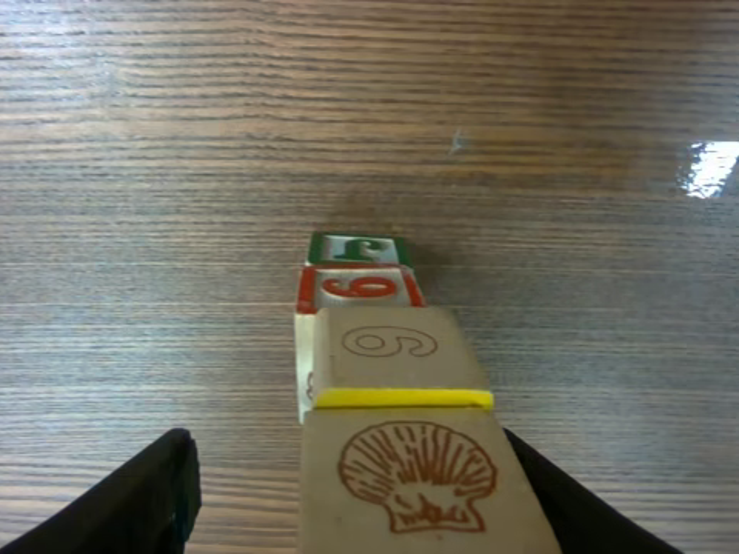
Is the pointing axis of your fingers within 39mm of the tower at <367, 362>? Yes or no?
yes
